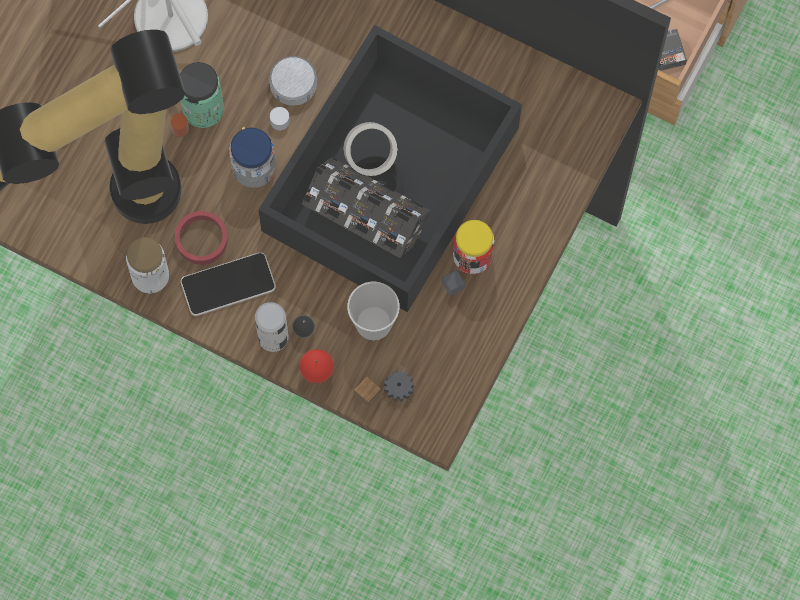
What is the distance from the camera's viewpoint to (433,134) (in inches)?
198.52

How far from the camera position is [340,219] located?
491.8 cm

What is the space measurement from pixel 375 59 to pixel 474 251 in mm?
442

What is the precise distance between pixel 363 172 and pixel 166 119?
38.2cm

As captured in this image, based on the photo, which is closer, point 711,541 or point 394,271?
point 394,271

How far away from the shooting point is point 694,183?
5.782m

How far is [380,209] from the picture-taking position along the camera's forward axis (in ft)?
16.031

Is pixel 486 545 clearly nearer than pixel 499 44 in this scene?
No

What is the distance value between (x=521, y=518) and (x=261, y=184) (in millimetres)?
990

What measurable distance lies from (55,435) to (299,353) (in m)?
0.883

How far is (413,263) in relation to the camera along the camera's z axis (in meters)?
4.972

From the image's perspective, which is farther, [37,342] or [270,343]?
[37,342]

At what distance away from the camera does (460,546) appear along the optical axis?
5561mm

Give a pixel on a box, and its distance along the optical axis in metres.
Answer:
(365,207), 4.895 metres

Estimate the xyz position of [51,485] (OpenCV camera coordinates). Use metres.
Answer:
(-0.694, 0.369, 5.593)

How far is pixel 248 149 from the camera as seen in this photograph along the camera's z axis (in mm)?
4917

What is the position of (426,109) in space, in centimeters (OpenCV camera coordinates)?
(4.8, -34.3, 505.6)

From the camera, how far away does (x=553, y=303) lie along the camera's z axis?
570.6 centimetres
